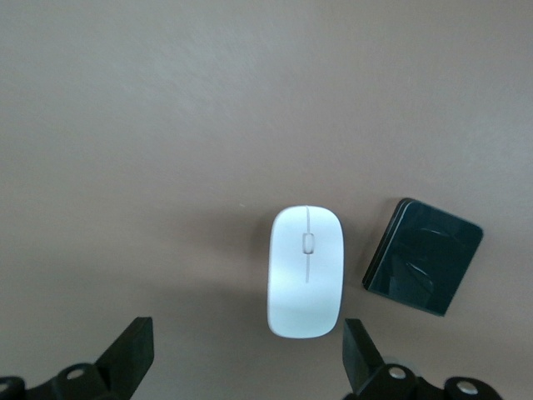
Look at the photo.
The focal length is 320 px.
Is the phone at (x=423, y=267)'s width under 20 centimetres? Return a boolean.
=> true
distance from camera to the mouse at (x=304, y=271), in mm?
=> about 251 millimetres
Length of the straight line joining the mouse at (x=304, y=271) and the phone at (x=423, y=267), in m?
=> about 0.096 metres
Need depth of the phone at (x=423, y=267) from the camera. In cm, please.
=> about 25.7 centimetres
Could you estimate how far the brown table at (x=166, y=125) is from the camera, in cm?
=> about 24.6 centimetres
